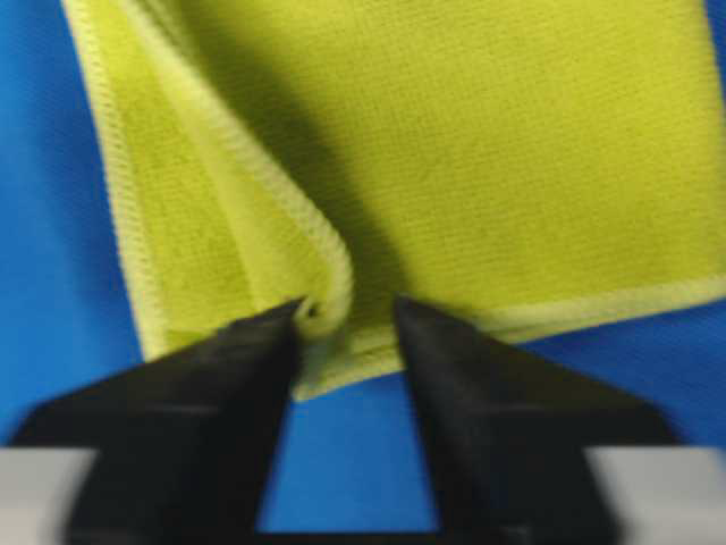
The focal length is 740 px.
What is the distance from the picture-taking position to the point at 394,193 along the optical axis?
173 mm

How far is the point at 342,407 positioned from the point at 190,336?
48 mm

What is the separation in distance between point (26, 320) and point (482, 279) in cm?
13.2

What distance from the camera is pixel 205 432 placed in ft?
0.272

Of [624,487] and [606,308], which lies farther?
[606,308]

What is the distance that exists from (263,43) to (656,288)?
10.9cm

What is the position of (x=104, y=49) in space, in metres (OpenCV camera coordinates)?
(-0.061, -0.056, 0.178)

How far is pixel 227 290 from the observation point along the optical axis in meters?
0.173

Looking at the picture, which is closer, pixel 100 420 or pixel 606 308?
pixel 100 420

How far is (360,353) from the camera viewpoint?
0.554 feet

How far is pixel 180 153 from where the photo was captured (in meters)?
0.178

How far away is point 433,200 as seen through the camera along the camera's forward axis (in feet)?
0.563

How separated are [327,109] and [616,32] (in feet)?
0.229

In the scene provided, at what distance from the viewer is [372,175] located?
174 millimetres

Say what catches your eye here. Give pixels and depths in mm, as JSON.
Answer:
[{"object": "towel", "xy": [477, 160], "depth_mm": 171}]

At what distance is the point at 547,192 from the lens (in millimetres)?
169

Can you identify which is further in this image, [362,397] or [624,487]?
[362,397]

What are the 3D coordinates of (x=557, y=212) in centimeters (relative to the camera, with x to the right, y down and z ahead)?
(4.6, -1.6, 16.9)
